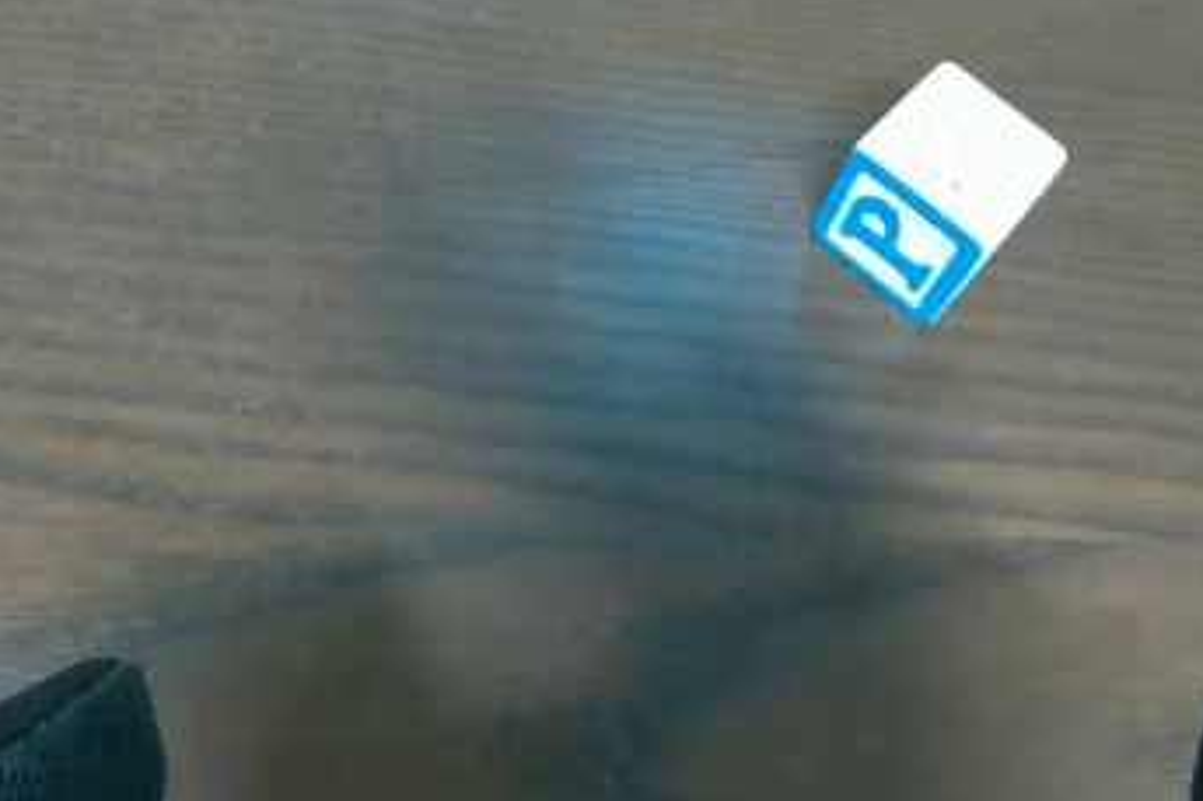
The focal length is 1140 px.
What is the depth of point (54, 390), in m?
0.184
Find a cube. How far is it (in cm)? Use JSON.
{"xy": [952, 166], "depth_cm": 20.1}
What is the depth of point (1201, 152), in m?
0.255
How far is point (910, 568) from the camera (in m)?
0.196
